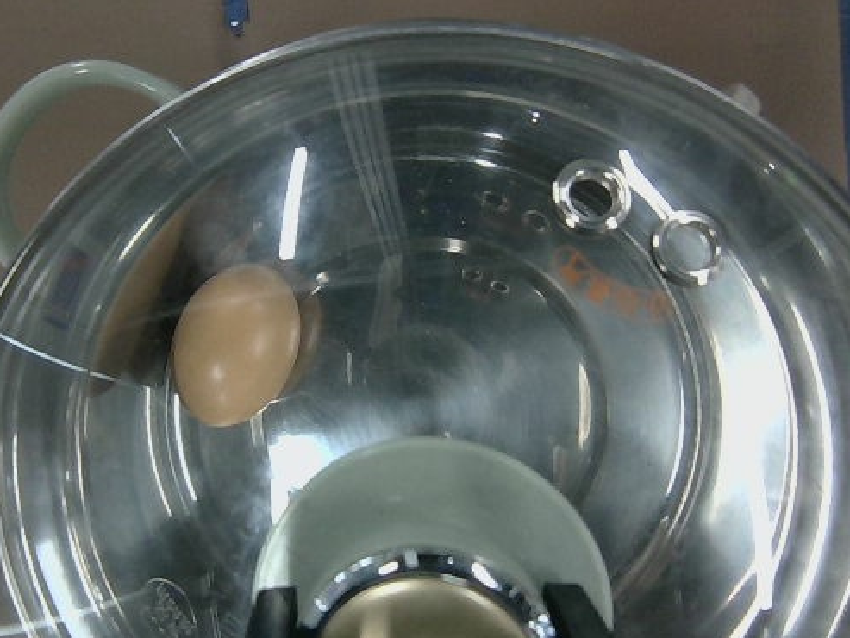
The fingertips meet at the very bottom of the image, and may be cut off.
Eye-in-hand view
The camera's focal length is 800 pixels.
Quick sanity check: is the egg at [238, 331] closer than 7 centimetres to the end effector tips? No
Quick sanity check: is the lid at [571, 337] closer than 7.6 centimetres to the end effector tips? No
